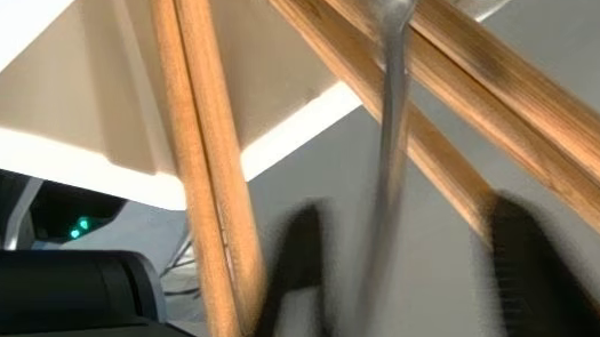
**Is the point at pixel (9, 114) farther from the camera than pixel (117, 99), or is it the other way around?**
pixel (117, 99)

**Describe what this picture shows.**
A tilted close-up shows several long wooden pieces and a blurry metallic rod against a grey surface, with dark gripper fingers at the bottom, a beige panel with bright white edges at the upper left, and black equipment at the lower left.

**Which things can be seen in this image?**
Long wooden pieces, a blurry metallic rod, dark gripper fingers, a beige panel with bright white edges, a grey surface, black equipment and small green lights.

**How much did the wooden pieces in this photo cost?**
I can't tell their price from the photo.

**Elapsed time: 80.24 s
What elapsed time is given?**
The elapsed time given is 80.24 s.

